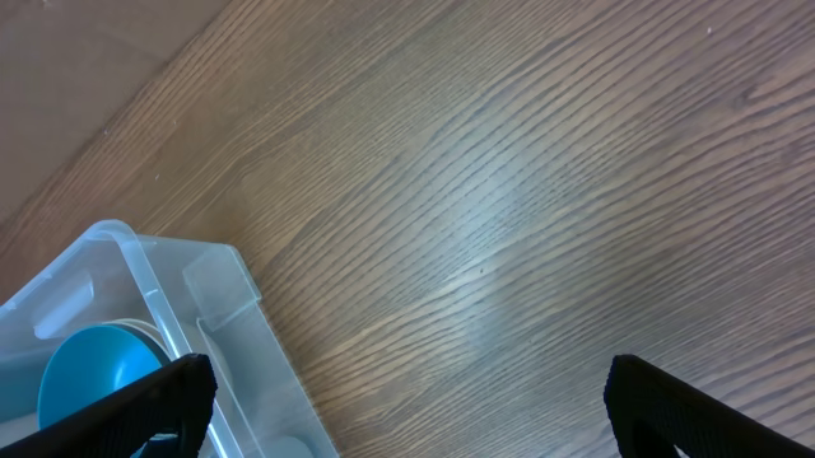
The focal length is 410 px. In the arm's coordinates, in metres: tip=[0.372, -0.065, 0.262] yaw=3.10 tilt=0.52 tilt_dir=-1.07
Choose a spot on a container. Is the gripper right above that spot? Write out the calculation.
Container: at (60, 300)
Going straight down, the gripper lands at: (493, 272)
Offset right in the image ~ -0.375 m
Offset up in the image ~ -0.033 m
Image right, in the arm's axes = (cos(yaw), sin(yaw)) = (cos(3.10), sin(3.10)) = (-0.999, 0.042)
Image up, in the arm's axes = (-sin(yaw), cos(yaw)) = (-0.042, -0.999)
Move = offset right * image right + offset up * image up = -0.375 * (-0.999, 0.042) + (-0.033) * (-0.042, -0.999) = (0.376, 0.017) m
Goal = tip + move = (0.372, -0.065) + (0.376, 0.017) = (0.748, -0.048) m
Length of the move = sqrt(0.376**2 + 0.017**2) = 0.376 m
Lined up (within 0.02 m)? 0.376 >= 0.02, so no
